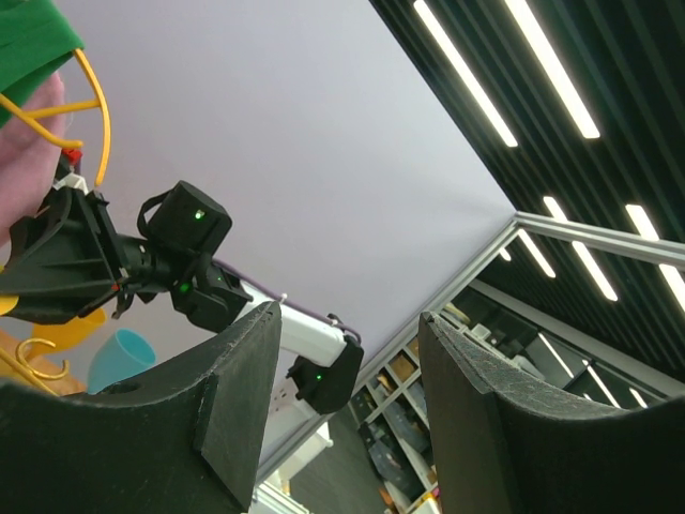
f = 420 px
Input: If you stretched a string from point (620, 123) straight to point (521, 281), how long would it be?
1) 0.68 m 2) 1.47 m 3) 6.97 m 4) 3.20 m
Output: 4)
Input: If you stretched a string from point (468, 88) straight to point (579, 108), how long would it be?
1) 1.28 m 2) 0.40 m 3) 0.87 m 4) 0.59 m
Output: 3)
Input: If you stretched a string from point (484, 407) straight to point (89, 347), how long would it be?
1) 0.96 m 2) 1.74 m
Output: 1)
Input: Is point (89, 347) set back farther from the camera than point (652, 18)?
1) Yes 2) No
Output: 2)
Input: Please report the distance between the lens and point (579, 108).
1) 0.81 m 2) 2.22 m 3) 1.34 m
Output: 2)
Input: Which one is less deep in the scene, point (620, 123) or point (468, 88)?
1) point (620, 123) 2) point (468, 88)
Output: 1)
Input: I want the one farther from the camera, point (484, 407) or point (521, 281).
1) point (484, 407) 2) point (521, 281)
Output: 2)
